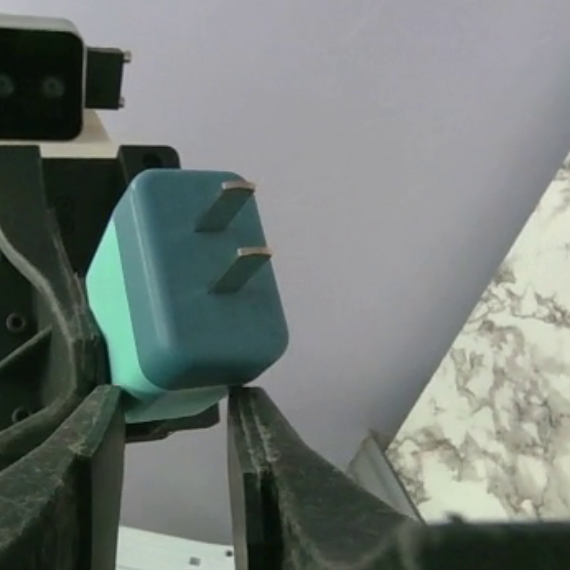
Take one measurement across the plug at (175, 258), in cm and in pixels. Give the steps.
Actual span: about 4.2 cm
Opposite edges: (155, 170), (205, 388)
Span in pixels = sqrt((205 - 155)^2 + (388 - 170)^2) = 224 px
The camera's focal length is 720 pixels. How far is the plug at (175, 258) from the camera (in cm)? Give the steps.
Distance = focal length * actual span / span in pixels = 720 * 4.2 / 224 = 13.5 cm
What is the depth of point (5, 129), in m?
0.265
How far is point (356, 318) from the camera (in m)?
0.779
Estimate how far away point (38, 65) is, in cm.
26.0
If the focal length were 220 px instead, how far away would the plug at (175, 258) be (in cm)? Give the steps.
Distance = focal length * actual span / span in pixels = 220 * 4.2 / 224 = 4.1 cm
